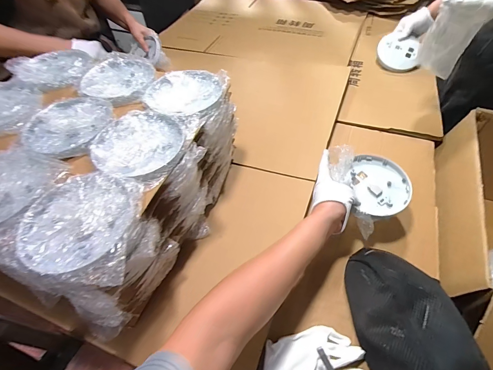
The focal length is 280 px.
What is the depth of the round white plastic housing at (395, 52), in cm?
87.5
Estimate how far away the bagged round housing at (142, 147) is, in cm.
43.0
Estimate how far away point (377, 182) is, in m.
0.514
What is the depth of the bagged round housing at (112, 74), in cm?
53.5
